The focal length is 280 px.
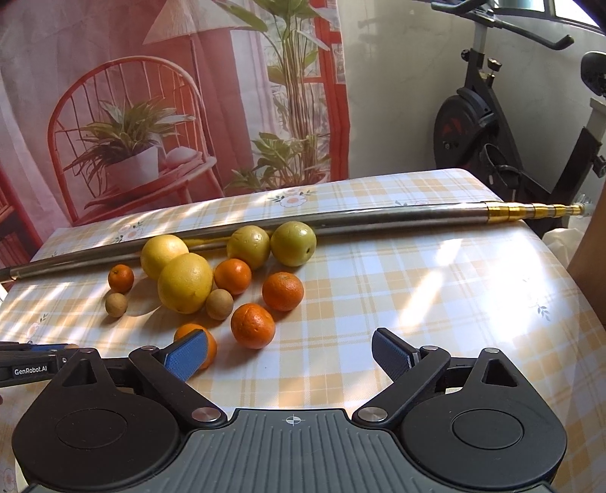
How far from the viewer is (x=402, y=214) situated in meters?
0.30

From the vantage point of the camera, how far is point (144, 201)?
644mm

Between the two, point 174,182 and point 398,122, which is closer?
point 174,182

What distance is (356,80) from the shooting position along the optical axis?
105.3 cm

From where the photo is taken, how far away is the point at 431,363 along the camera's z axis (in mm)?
78

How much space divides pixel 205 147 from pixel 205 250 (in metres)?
0.47

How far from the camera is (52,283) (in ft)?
1.14

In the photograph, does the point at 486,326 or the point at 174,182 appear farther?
the point at 174,182

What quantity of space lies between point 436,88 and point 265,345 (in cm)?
141.0

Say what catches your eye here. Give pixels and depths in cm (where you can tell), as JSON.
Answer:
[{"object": "backdrop curtain", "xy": [113, 76], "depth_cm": 43.4}, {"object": "orange mandarin", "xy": [211, 350]}, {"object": "metal pole", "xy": [378, 220], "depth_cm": 30.8}, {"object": "checked tablecloth", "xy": [435, 303], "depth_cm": 23.7}]

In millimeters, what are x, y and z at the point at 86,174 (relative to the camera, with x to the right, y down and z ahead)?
(-485, -216, 522)

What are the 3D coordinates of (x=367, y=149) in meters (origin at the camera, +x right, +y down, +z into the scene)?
(0.375, -0.560, 1.266)

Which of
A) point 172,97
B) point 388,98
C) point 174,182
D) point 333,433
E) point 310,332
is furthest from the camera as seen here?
point 388,98

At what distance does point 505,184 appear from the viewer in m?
0.51

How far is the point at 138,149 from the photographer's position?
570 millimetres

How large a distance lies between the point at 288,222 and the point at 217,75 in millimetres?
550

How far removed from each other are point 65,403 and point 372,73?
1394 millimetres

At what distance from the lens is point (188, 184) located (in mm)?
698
